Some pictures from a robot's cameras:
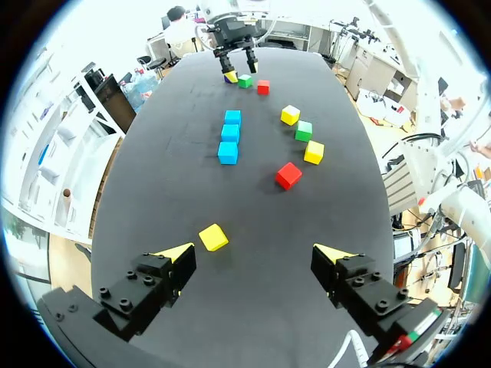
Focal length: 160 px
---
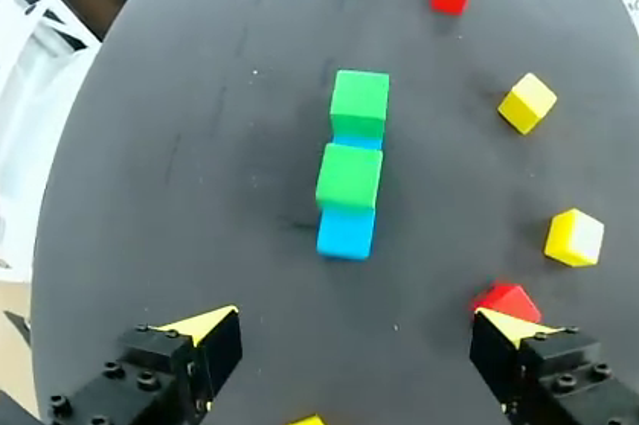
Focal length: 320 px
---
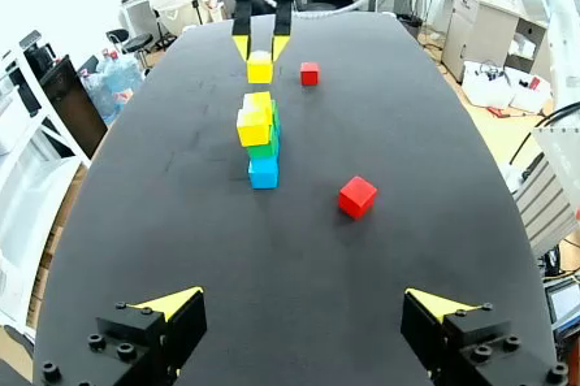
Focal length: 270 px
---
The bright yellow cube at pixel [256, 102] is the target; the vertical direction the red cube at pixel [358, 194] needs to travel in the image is up.
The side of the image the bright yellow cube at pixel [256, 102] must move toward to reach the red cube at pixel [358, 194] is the right.
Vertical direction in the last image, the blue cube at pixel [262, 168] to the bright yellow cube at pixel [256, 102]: up.
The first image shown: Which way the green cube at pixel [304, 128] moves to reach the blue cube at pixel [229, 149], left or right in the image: left.
